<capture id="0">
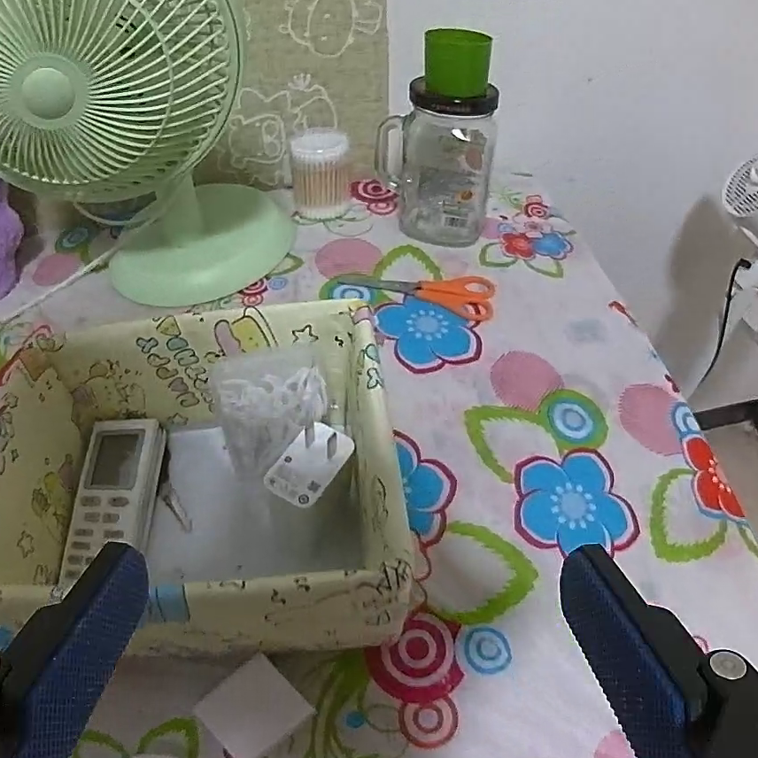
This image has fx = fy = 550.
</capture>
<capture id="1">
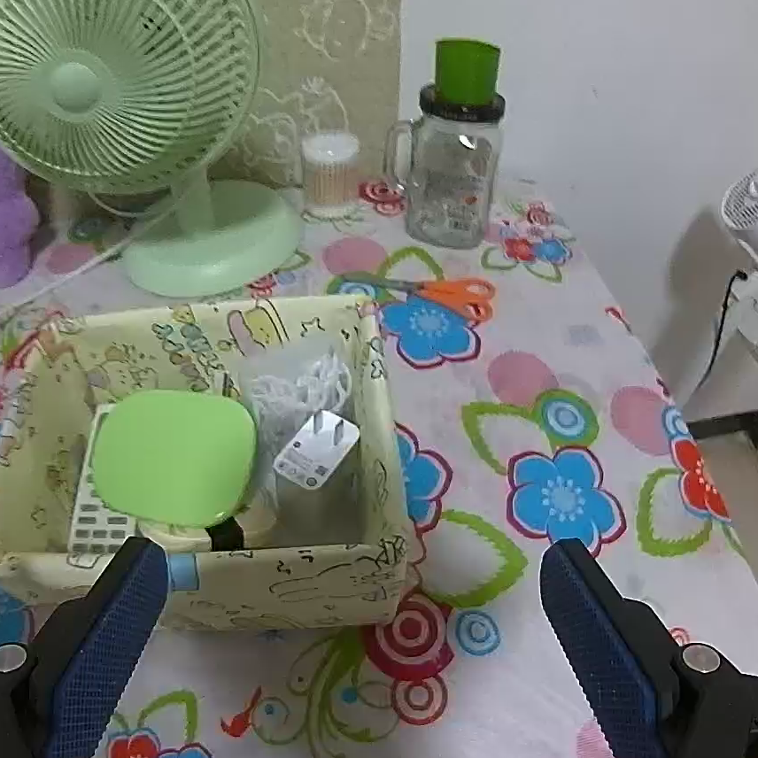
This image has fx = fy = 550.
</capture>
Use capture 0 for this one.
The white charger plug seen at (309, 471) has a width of 0.028 m.
